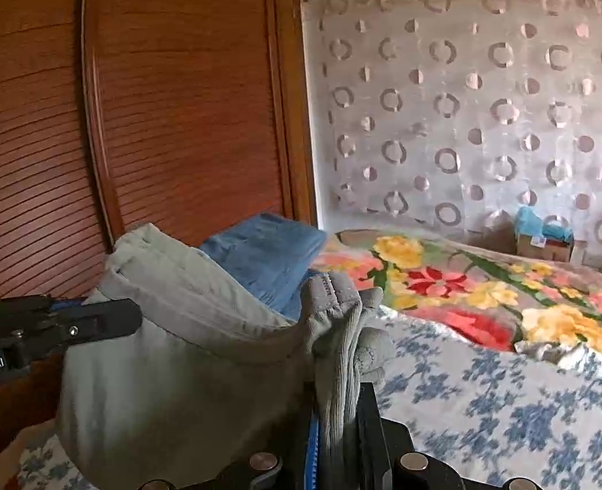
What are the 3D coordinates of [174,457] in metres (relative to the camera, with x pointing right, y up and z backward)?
(-0.059, -0.091, -0.135)

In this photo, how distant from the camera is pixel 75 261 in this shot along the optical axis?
0.721m

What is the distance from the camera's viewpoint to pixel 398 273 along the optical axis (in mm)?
1100

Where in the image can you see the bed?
[540, 414]

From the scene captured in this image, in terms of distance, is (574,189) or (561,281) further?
(574,189)

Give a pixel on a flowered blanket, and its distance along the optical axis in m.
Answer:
(511, 293), 0.940 m

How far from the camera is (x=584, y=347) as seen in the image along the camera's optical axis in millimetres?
654

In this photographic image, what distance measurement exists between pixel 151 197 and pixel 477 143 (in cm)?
158.6

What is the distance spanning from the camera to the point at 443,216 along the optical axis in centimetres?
194.6

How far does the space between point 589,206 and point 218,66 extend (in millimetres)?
1753

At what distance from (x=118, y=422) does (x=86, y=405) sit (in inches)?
0.80

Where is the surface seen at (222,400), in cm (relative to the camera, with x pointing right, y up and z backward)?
(-3.5, -6.6, -14.5)

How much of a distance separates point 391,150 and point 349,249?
103.9cm

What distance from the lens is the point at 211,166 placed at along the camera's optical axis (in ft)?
3.366

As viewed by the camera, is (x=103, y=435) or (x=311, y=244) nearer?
(x=103, y=435)

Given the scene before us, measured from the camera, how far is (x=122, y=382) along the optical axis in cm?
14.7

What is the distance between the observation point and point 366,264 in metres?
1.131

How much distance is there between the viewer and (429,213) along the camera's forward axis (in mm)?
1995

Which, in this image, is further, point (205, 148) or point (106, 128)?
point (205, 148)
